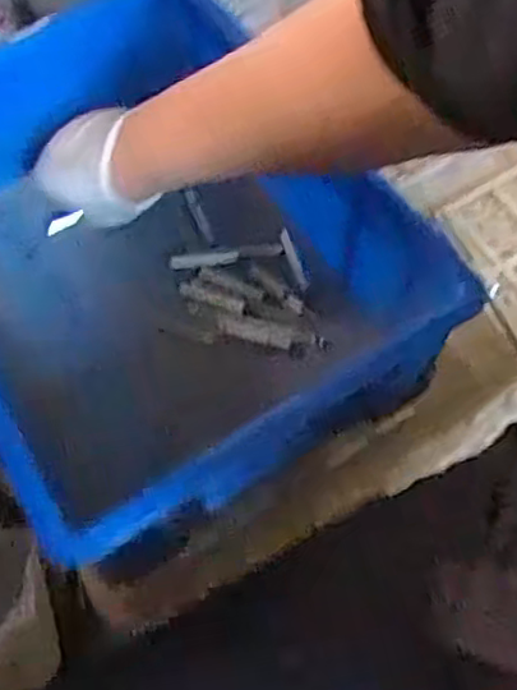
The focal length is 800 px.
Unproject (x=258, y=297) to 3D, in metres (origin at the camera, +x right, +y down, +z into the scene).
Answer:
(0.000, -0.034, 0.565)

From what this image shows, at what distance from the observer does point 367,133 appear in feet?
1.276

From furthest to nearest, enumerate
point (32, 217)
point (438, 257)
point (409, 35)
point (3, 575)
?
point (3, 575) → point (32, 217) → point (438, 257) → point (409, 35)

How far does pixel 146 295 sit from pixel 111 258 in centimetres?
4.1

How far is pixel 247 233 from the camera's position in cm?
58.3

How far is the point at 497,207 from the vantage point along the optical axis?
609 millimetres

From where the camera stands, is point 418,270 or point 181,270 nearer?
point 418,270

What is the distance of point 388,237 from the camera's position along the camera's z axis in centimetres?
47.4

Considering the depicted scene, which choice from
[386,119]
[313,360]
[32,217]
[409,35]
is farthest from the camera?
[32,217]

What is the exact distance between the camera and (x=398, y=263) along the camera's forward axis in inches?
18.74

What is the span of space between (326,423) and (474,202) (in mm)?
268

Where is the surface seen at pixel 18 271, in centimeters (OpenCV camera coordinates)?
(-18.4, -5.6, 59.9)

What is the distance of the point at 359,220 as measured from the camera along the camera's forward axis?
49.0 cm

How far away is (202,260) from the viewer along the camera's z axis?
0.581 m

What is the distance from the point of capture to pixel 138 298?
23.09 inches

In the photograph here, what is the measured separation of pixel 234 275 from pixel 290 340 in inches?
2.72

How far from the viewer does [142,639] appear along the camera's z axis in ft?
1.329

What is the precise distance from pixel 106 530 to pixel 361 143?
0.747 feet

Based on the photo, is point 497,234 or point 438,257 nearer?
point 438,257

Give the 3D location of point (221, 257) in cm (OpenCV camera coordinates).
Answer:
(-2.7, -6.5, 58.2)

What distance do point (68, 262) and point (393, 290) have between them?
10.04 inches

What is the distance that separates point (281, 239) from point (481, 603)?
0.333 m

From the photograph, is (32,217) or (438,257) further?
(32,217)
